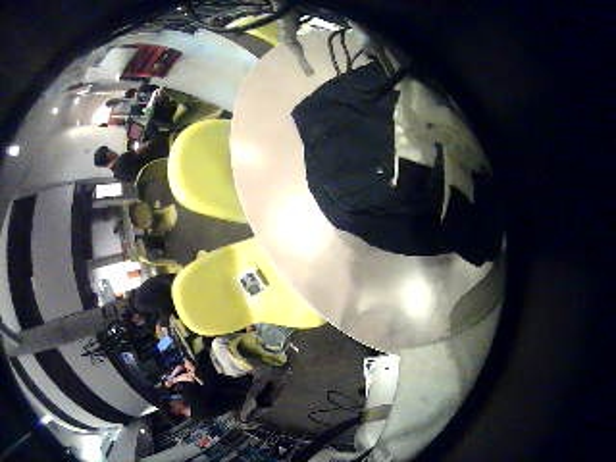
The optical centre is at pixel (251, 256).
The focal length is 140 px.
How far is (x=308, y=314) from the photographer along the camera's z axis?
61.2cm

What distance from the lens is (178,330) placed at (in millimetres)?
1201

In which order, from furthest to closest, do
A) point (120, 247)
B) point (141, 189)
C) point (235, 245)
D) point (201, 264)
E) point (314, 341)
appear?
point (120, 247), point (141, 189), point (314, 341), point (235, 245), point (201, 264)

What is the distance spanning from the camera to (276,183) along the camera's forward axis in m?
0.27

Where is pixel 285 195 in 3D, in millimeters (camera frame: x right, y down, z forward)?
(69, -120, 266)

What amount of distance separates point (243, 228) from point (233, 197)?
0.95 m

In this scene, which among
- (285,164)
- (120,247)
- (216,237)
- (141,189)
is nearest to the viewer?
(285,164)

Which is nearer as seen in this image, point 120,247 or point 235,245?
point 235,245

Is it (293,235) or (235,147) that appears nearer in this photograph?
(293,235)

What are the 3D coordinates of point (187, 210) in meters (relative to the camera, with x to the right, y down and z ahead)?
(-0.985, -0.715, 2.090)

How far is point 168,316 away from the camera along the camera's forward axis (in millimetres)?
1247

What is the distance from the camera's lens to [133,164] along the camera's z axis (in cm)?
120.4

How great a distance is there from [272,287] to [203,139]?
730 mm

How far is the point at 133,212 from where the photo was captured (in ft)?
5.83

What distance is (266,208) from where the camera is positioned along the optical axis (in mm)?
300

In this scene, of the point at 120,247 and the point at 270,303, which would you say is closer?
the point at 270,303

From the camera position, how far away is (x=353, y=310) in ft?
0.72

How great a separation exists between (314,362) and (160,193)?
399.9 centimetres

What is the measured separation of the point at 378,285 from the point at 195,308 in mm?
735

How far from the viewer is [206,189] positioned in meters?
0.45

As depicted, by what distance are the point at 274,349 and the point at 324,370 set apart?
55.7 centimetres

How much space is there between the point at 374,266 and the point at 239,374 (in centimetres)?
132.3

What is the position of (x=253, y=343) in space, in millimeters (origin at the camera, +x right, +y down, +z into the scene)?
(26, 902, 1345)
